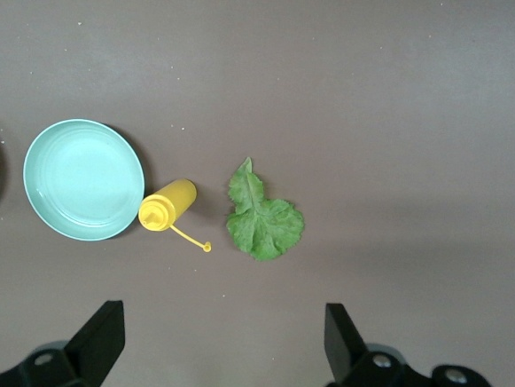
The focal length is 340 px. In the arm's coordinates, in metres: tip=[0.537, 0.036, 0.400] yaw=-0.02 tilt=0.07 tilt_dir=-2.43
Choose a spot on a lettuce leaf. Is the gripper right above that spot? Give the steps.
Lettuce leaf: pixel (264, 226)
Going straight down, the gripper lands at: (253, 184)
Error right in the picture ≈ 0.016 m
Error up in the picture ≈ -0.072 m
Picture right, in the arm's axes = (cos(yaw), sin(yaw)) = (cos(-0.02), sin(-0.02)) = (1.000, -0.020)
Picture up, in the arm's axes = (-sin(yaw), cos(yaw)) = (0.020, 1.000)
Move = error right * picture right + error up * picture up = 0.016 * (1.000, -0.020) + (-0.072) * (0.020, 1.000) = (0.015, -0.072) m
New position = tip + move = (0.537, 0.036) + (0.015, -0.072) = (0.552, -0.036) m
Length of the move = sqrt(0.015^2 + (-0.072)^2) = 0.074 m
Lined up (within 0.02 m)? 0.074 >= 0.02, so no
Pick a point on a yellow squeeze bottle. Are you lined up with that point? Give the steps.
Yellow squeeze bottle: pixel (166, 204)
Going straight down, the gripper lands at: (253, 184)
Error right in the picture ≈ -0.105 m
Error up in the picture ≈ -0.005 m
Picture right, in the arm's axes = (cos(yaw), sin(yaw)) = (cos(-0.02), sin(-0.02)) = (1.000, -0.020)
Picture up, in the arm's axes = (-sin(yaw), cos(yaw)) = (0.020, 1.000)
Move = error right * picture right + error up * picture up = -0.105 * (1.000, -0.020) + (-0.005) * (0.020, 1.000) = (-0.105, -0.003) m
New position = tip + move = (0.537, 0.036) + (-0.105, -0.003) = (0.432, 0.033) m
Length of the move = sqrt((-0.105)^2 + (-0.003)^2) = 0.105 m
Lined up (within 0.02 m)? 0.105 >= 0.02, so no
